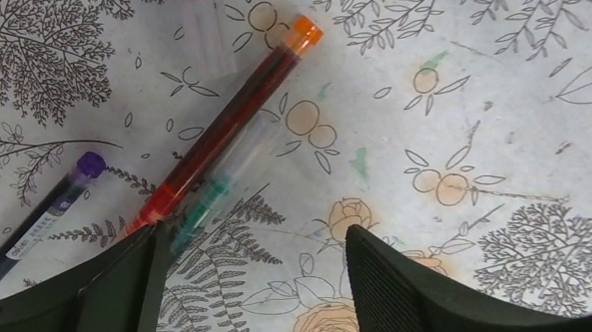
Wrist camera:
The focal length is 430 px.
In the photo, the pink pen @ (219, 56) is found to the left of the gripper.
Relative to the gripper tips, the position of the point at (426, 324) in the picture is lower.
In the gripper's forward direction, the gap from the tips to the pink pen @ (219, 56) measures 4.4 centimeters.
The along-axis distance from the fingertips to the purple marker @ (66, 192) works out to 1.7 centimeters.
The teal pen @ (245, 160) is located 2.5 centimeters from the end effector's fingertips.
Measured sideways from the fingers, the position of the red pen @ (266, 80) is 0.4 centimeters to the right.
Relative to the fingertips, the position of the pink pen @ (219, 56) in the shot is higher.
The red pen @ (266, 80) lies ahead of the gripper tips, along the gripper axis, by 3.4 centimeters.
